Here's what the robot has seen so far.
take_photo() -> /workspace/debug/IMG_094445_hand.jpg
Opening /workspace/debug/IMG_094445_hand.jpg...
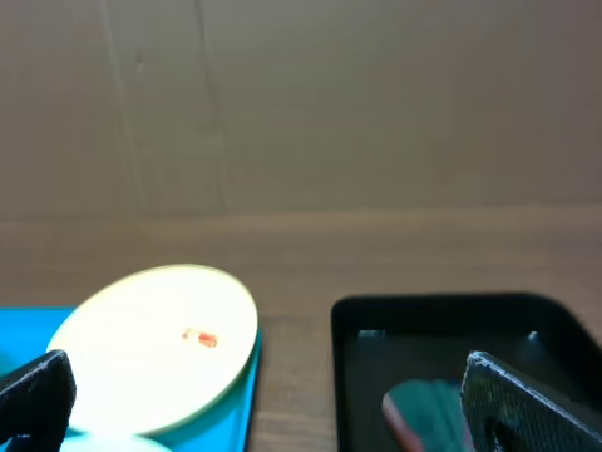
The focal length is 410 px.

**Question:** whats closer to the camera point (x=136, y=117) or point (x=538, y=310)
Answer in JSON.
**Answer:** {"result": "point (x=538, y=310)"}

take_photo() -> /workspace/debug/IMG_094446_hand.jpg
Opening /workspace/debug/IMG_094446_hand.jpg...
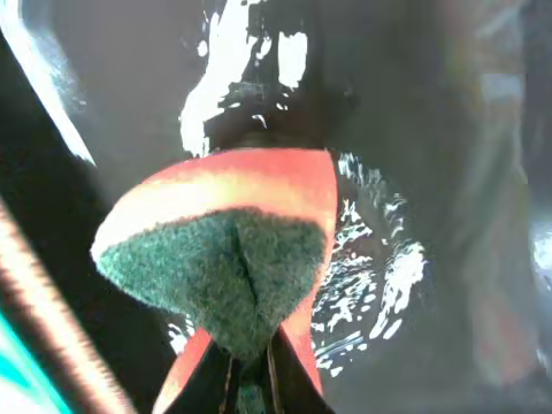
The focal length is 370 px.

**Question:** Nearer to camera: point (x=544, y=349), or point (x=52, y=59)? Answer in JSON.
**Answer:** {"result": "point (x=52, y=59)"}

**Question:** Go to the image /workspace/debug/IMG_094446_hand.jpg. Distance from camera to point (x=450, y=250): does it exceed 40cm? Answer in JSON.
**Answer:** {"result": false}

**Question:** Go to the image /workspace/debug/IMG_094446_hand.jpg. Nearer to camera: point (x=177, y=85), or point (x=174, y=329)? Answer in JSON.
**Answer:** {"result": "point (x=177, y=85)"}

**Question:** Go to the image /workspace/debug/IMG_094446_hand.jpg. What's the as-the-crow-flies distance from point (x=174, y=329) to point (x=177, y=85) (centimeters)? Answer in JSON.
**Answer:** {"result_cm": 10.9}

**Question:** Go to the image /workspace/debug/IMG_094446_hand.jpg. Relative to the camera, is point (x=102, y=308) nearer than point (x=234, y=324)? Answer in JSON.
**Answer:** {"result": false}

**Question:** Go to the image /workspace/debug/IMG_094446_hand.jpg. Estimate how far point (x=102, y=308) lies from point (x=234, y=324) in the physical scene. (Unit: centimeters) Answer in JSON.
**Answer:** {"result_cm": 12.0}

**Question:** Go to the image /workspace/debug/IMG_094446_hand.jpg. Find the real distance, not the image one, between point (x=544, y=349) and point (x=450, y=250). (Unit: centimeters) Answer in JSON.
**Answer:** {"result_cm": 6.7}

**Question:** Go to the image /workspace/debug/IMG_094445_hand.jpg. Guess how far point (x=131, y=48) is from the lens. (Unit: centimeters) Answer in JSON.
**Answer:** {"result_cm": 54.9}

